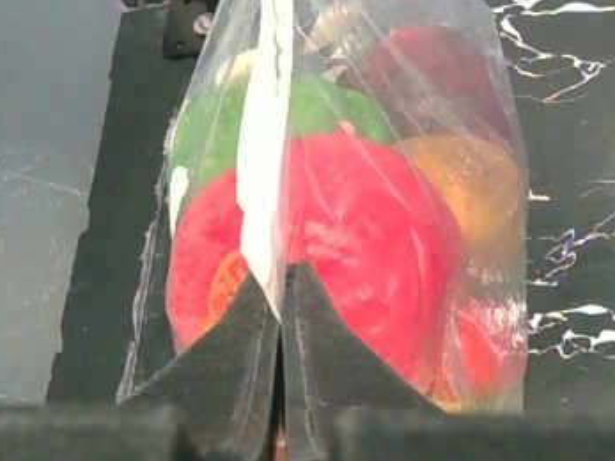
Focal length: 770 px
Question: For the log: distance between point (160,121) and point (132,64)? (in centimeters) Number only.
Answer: 6.3

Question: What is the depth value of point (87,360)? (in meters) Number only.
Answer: 0.460

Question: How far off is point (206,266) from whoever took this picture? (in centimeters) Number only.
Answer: 16.8

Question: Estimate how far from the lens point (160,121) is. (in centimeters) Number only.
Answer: 52.5

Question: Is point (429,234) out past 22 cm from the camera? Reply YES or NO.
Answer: NO.

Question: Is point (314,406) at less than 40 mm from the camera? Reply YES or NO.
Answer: NO.

